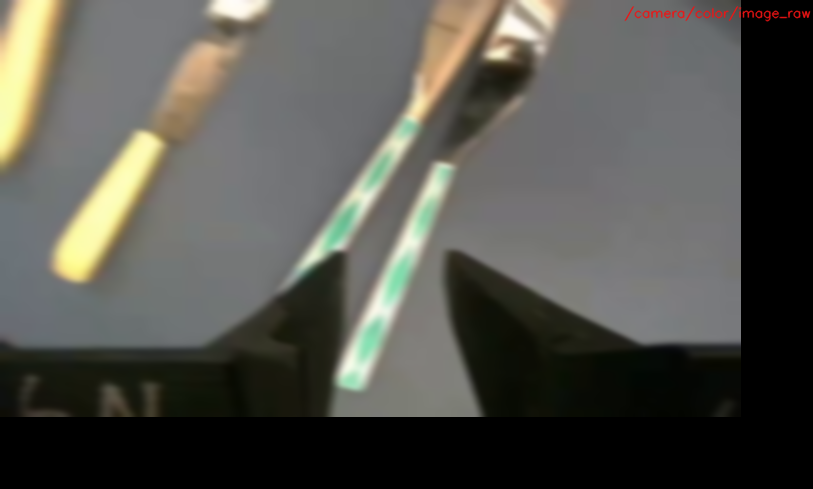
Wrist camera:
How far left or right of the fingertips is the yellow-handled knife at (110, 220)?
left by 13.8 cm
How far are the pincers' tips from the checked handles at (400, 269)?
5.1 cm
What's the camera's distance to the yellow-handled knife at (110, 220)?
18.4 cm
